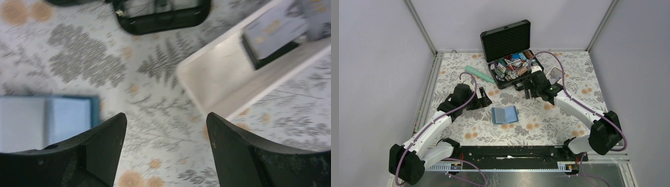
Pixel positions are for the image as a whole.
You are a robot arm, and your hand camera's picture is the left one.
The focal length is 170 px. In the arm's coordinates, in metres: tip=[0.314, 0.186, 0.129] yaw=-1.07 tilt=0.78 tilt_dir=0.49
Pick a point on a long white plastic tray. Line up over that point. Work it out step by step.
Long white plastic tray: at (211, 78)
Going straight down, the gripper lands at: (166, 99)
Gap right in the image ≈ 0.074 m
Gap up in the image ≈ 0.035 m
Image right, in the arm's axes = (cos(yaw), sin(yaw)) = (cos(-1.07), sin(-1.07)) = (0.480, -0.877)
Image up, in the arm's axes = (-sin(yaw), cos(yaw)) = (0.877, 0.480)
Move = gap right · image right + gap up · image up = 0.074 · (0.480, -0.877) + 0.035 · (0.877, 0.480) = (0.066, -0.048) m
Target = tip + move = (0.314, 0.186) + (0.066, -0.048) = (0.380, 0.138) m
Length of the move = √(0.066² + (-0.048)²) = 0.082 m
Already lined up (within 0.02 m)? 0.082 ≥ 0.02, so no
